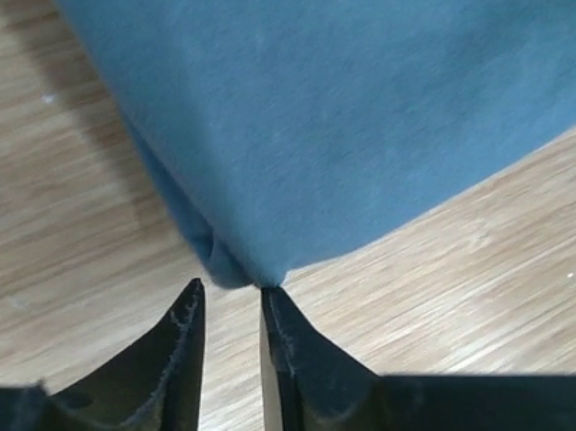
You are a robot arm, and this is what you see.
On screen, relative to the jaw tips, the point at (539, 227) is higher.
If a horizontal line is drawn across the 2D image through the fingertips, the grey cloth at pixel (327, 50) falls above it.
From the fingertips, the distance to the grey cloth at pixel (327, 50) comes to 6 centimetres.
